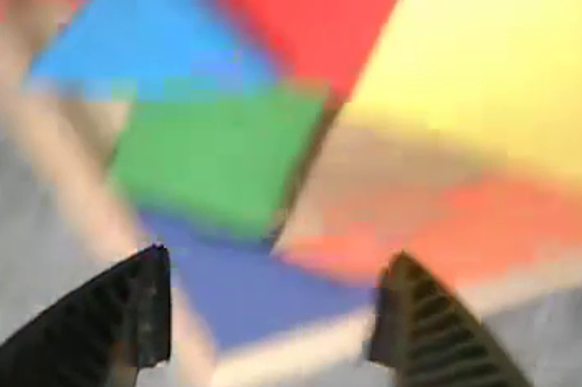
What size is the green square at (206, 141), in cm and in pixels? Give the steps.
Actual size ≈ 3.6 cm
Opposite edges: (131, 116), (295, 171)
Apparent size = √((295 - 131)² + (171 - 116)²) = 173 px
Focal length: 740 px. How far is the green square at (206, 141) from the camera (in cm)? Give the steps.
Depth = focal length × actual size / apparent size = 740 × 3.6 / 173 = 15.4 cm
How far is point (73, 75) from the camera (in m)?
0.148
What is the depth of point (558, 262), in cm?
16.6
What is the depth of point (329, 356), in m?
0.183
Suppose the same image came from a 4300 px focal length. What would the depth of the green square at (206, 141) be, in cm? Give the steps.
Depth = focal length × actual size / apparent size = 4300 × 3.6 / 173 = 89.5 cm
